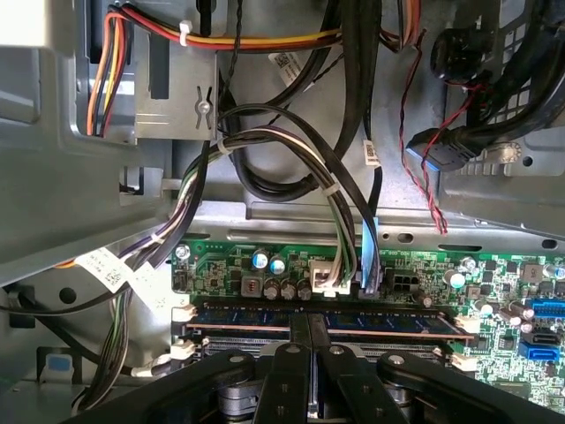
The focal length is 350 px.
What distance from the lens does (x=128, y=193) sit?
0.184 meters

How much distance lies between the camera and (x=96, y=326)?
206 millimetres

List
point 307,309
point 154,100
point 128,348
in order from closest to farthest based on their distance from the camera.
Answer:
point 154,100, point 307,309, point 128,348

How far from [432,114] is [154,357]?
21.4 cm

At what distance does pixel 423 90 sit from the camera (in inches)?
7.59

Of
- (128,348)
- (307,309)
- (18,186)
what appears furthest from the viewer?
(128,348)

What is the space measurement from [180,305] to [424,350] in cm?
13.3

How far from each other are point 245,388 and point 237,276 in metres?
0.094

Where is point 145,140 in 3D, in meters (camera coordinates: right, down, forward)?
(-0.061, -0.033, 0.154)

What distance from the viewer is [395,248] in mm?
198

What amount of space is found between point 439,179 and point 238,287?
12.8 cm

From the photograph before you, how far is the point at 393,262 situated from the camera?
19.3 centimetres

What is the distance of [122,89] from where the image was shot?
184 mm

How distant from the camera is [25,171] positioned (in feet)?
0.265

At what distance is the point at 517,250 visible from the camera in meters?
0.198

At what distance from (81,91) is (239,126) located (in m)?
0.083

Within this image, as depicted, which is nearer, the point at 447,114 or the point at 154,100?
the point at 154,100

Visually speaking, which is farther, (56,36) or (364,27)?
(364,27)

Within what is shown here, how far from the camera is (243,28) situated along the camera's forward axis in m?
0.190

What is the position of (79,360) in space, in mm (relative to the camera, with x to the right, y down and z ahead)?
(-122, 87, 208)

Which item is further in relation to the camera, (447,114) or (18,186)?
(447,114)

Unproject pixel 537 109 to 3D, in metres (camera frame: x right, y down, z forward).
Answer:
(0.080, -0.034, 0.109)

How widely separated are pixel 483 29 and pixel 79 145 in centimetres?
17.3
